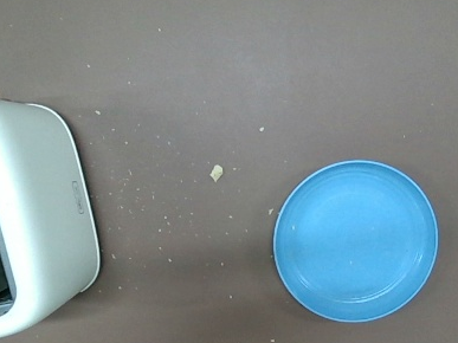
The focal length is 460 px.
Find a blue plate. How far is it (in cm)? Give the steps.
Position in the image: (356, 235)
Opposite edges: (273, 241), (437, 241)
Size in pixels = 437 − 273 = 164 px
Real size ≈ 19.7 cm
Distance from the camera = focal length × real size ÷ size in pixels = 460 × 19.7 ÷ 164 = 55.3 cm
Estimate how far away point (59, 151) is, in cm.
49.1
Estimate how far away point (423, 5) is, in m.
0.53
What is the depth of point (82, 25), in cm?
52.9
